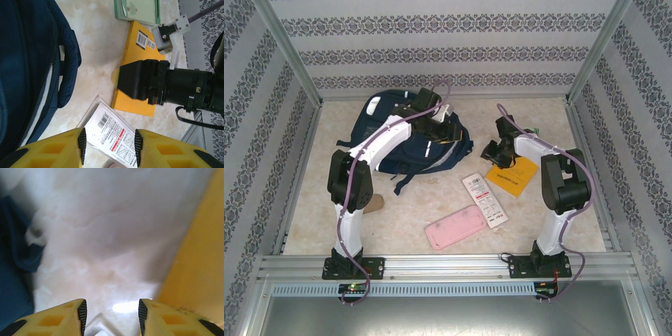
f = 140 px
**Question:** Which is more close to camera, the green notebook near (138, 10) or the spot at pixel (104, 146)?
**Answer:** The spot at pixel (104, 146).

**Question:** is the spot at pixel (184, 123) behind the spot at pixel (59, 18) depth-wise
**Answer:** Yes.

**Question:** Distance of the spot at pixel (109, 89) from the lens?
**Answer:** About 29.7 cm.

